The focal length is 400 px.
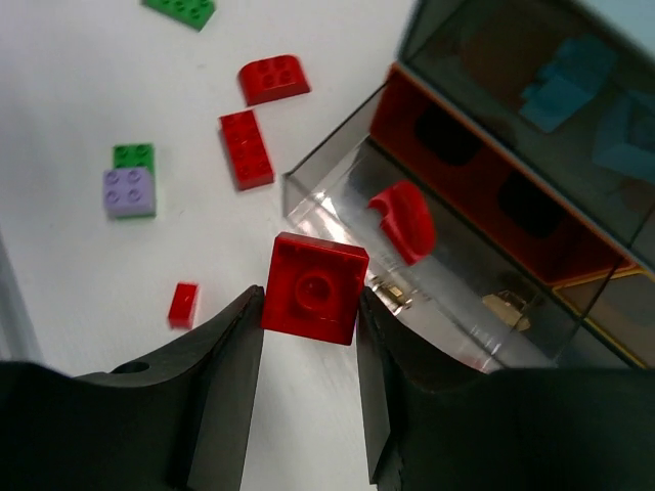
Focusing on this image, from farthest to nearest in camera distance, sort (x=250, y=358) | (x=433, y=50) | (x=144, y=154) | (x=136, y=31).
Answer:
(x=136, y=31) > (x=144, y=154) > (x=433, y=50) > (x=250, y=358)

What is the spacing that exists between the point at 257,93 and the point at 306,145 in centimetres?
6.3

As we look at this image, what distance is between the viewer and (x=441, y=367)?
76mm

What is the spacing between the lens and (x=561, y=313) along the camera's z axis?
27.1 centimetres

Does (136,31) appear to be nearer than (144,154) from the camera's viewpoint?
No

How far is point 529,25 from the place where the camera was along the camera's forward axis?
5.90 inches

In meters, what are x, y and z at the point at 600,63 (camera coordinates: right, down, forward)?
(0.099, -0.068, 0.144)

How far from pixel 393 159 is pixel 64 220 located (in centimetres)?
26.6

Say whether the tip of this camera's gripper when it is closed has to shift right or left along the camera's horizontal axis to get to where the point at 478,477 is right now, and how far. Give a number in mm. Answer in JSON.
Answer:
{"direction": "right", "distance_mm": 21}

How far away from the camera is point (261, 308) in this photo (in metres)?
0.13

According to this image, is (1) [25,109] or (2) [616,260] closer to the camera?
(2) [616,260]

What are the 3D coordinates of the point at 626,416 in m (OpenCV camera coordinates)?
(0.023, 0.013, 0.031)

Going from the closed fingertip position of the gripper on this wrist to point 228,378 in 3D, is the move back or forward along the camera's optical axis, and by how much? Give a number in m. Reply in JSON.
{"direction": "back", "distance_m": 0.059}

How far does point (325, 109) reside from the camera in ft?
1.23

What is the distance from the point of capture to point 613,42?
0.442 ft

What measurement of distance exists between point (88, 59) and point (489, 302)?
40.7 centimetres

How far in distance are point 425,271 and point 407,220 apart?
0.12m

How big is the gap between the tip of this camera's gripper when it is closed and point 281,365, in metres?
0.18

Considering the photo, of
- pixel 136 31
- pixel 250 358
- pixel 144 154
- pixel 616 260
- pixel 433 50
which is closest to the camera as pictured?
pixel 250 358

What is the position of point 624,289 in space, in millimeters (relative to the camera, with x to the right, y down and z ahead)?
(165, 21, 220)

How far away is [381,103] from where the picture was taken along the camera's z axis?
241 millimetres

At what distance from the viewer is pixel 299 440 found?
30.2 cm

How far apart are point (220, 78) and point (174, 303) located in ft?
0.70

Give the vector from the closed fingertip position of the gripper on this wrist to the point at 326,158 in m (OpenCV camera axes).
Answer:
(0.006, -0.070, 0.081)

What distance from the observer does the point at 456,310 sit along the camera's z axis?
34.1 centimetres

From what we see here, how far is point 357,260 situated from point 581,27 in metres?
0.11

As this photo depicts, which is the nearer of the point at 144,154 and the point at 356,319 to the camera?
the point at 356,319
